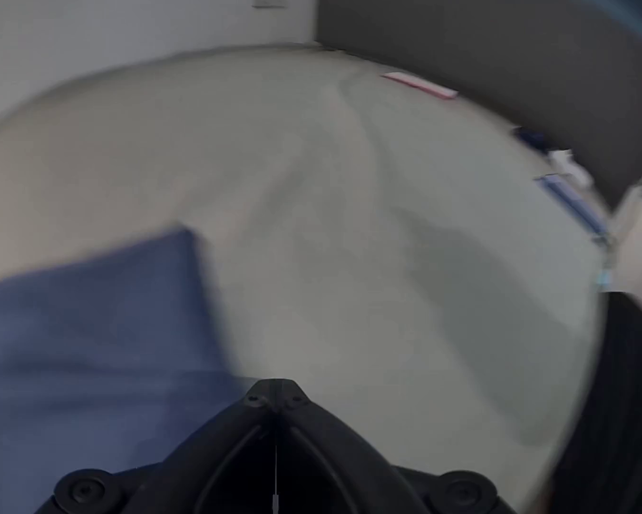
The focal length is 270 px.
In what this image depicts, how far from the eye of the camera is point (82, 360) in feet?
0.339

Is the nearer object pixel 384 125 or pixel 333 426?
pixel 333 426

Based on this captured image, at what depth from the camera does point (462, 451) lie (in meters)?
0.112

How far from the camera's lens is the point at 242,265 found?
0.168m

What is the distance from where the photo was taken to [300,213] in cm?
21.0

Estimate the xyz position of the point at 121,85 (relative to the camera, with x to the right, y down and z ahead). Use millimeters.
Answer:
(-516, -478, 494)

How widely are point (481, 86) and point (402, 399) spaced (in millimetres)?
938

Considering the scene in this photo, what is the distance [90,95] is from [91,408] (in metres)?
0.807

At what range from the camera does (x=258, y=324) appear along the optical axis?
143 millimetres

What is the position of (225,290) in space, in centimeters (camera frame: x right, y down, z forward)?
(-5.7, 2.0, 15.3)

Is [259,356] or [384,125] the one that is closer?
[259,356]

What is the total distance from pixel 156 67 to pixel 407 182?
0.913m

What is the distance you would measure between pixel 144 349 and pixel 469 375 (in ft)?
0.625

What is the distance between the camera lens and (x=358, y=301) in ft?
0.542

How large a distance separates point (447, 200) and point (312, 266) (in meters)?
0.176

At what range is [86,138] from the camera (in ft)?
0.909

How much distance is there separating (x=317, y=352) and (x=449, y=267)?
0.414ft

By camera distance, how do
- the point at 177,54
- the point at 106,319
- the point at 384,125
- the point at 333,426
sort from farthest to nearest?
the point at 177,54
the point at 384,125
the point at 106,319
the point at 333,426

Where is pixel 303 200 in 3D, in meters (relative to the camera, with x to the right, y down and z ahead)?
(-0.014, -0.047, 0.222)

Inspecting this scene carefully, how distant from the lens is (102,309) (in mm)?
125

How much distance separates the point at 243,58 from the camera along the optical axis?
701 mm

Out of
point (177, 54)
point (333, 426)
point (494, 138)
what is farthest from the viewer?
point (177, 54)
